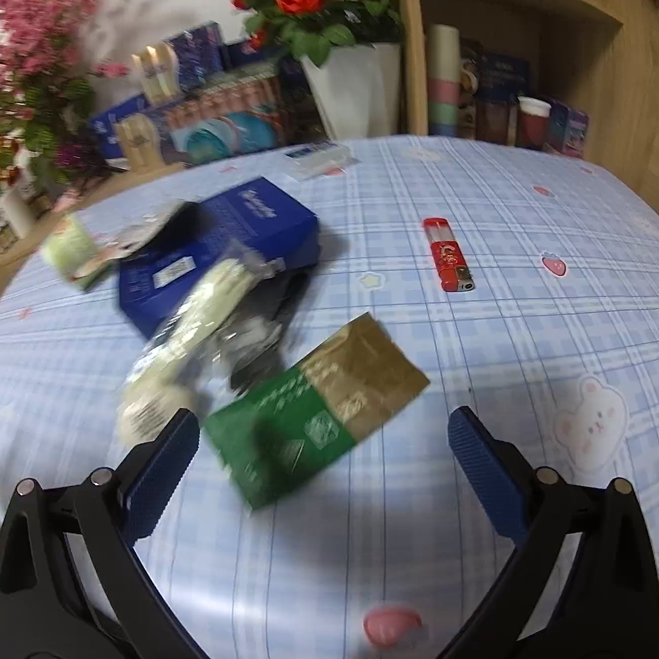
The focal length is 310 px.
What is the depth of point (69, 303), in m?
0.27
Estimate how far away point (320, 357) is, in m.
0.16
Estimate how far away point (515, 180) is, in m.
0.31
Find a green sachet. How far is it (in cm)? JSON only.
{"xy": [294, 424], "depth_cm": 14.4}
